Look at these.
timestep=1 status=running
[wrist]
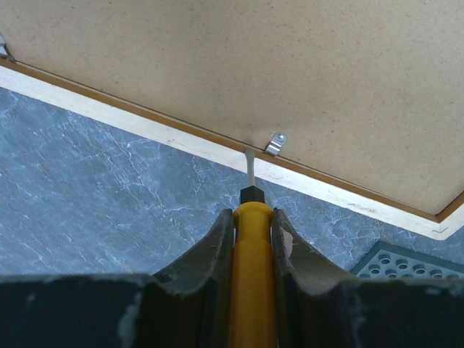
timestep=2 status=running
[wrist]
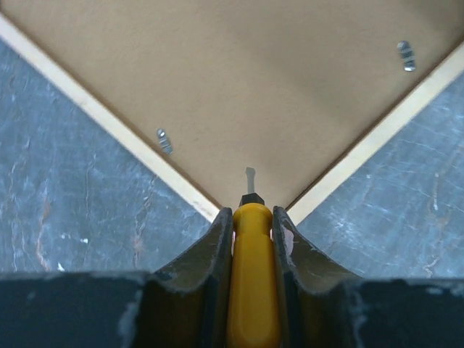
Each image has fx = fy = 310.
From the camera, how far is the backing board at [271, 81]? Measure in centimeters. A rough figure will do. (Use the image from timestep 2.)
Looks like 25 cm.
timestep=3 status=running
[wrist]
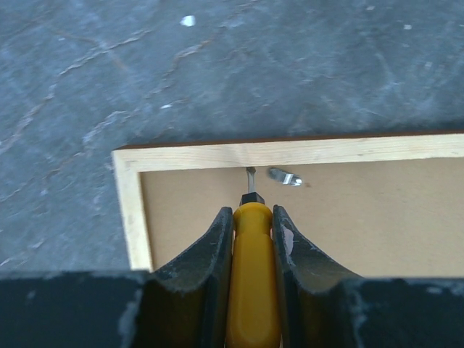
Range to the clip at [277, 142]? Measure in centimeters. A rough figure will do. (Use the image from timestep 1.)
About 20 cm from the camera.
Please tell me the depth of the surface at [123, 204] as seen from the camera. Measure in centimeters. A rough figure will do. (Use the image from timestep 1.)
It's about 28 cm away.
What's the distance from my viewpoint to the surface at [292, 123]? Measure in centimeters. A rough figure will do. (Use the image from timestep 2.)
The depth is 25 cm.
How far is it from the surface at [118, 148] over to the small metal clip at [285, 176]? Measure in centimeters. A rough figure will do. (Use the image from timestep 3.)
About 11 cm, straight-line.
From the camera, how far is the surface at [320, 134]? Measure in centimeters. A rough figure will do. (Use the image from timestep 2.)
The depth is 25 cm.
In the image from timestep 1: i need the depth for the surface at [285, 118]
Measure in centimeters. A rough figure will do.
Maybe 18 cm.
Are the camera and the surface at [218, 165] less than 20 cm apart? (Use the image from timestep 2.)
No.
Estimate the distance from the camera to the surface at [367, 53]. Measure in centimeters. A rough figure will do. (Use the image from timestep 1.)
15 cm from the camera.
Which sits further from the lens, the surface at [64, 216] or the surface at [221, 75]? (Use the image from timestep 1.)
The surface at [64, 216] is further away.
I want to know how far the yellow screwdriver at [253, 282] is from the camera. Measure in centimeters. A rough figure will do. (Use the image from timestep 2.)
The yellow screwdriver at [253, 282] sits about 9 cm away.
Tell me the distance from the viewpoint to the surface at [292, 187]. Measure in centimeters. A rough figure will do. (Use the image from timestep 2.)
Approximately 27 cm.
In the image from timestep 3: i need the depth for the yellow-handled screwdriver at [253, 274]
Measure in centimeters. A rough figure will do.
Approximately 7 cm.
